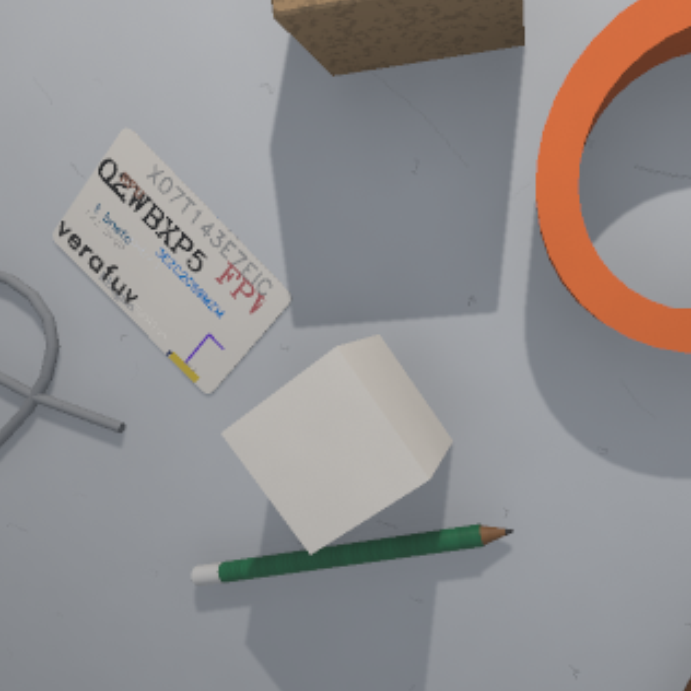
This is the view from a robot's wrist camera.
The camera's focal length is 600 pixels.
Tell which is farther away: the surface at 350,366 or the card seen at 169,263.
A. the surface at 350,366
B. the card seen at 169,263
B

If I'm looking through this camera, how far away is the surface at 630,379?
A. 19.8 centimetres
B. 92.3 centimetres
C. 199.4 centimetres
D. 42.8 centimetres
A

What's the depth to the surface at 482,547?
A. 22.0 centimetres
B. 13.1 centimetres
A

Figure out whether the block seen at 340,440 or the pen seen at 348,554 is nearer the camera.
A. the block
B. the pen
A

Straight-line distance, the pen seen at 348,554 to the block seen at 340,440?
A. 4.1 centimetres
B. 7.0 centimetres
B

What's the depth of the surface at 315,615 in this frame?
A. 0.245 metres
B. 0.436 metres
A

